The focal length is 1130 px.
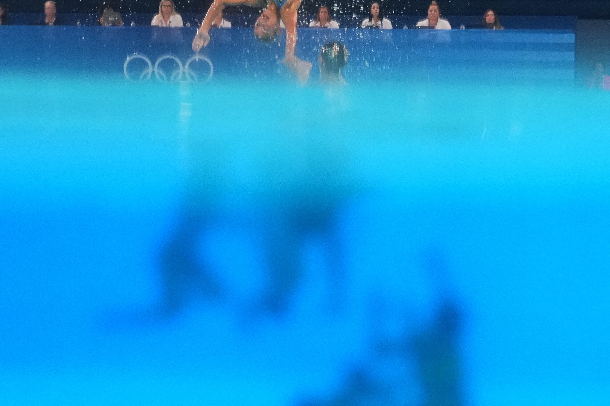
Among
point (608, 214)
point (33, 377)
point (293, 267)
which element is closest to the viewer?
point (33, 377)

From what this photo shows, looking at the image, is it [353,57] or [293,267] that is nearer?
[293,267]

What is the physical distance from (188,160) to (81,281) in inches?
103

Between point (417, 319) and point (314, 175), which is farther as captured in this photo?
point (314, 175)

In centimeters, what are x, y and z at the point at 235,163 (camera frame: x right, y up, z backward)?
(-44, 25, -714)

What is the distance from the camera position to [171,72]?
14.5 m

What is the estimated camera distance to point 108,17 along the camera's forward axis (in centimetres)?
1706

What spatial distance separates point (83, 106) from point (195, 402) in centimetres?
734

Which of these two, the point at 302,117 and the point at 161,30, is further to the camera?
the point at 161,30

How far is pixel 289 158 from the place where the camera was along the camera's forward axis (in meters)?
7.39

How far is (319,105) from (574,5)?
404 inches

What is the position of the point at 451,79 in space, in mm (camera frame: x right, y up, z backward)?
(1761, 1491, -13624)

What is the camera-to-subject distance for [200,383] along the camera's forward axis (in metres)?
3.71

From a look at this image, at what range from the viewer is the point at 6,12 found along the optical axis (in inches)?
788

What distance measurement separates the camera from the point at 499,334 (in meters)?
4.11

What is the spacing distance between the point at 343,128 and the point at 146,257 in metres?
4.20

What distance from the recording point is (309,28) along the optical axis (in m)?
15.6

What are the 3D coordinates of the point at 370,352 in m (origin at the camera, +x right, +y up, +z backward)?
(0.23, -0.52, -3.94)

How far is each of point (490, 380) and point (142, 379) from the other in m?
1.14

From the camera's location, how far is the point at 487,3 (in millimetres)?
19403

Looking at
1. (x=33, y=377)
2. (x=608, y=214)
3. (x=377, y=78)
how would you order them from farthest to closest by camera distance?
(x=377, y=78), (x=608, y=214), (x=33, y=377)

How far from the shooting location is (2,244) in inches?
207

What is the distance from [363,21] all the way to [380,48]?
150 inches
